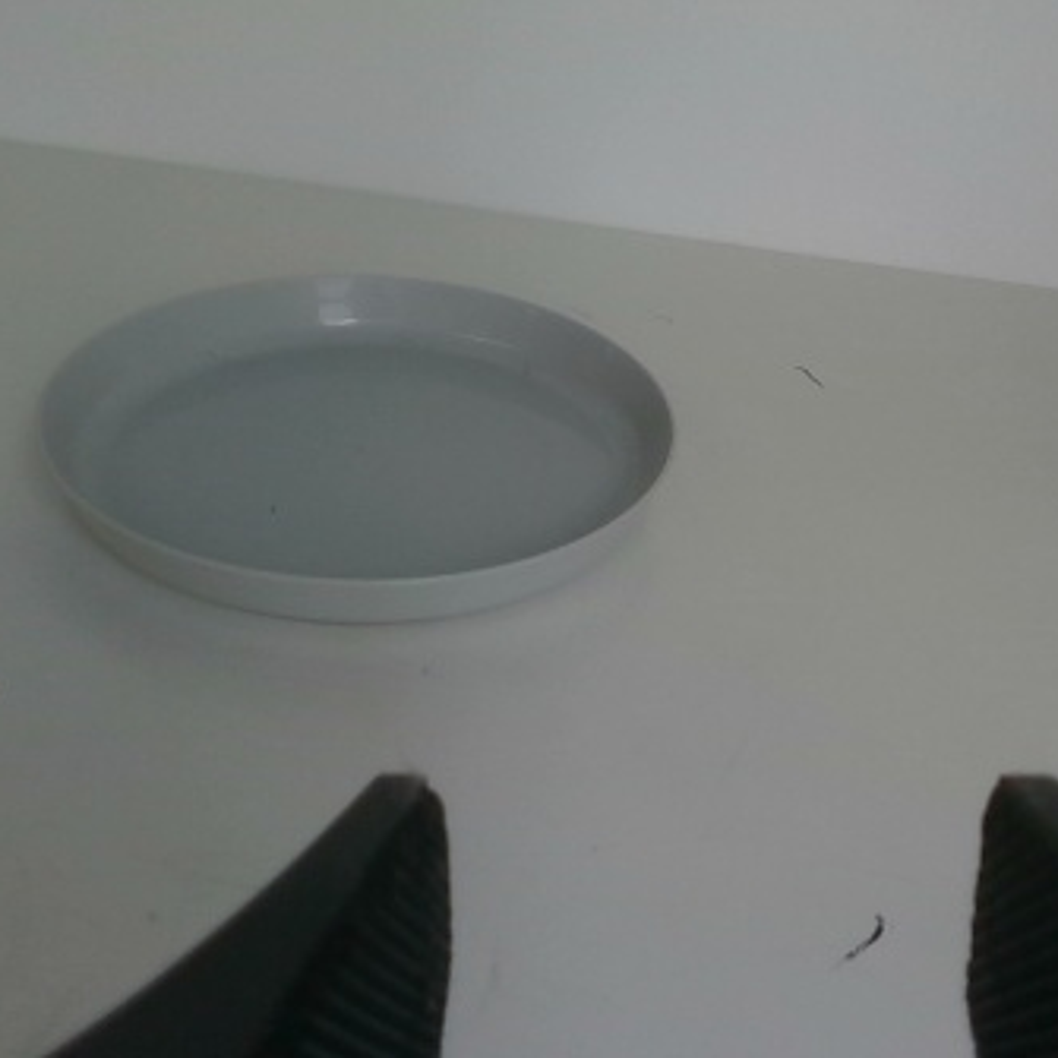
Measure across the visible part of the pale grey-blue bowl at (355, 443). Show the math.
Real size ≈ 18.2 cm
Edges: (42, 448), (671, 448)
Size in pixels = 671 - 42 = 629 px
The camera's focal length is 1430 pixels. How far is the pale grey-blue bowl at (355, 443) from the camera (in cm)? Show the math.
Distance = focal length · real size / size in pixels = 1430 · 18.2 / 629 = 41.4 cm
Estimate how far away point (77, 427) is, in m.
0.420
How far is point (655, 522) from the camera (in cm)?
43.2
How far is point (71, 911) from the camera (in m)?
0.285
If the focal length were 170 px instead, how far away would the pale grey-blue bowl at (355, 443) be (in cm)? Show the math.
Distance = focal length · real size / size in pixels = 170 · 18.2 / 629 = 4.9 cm
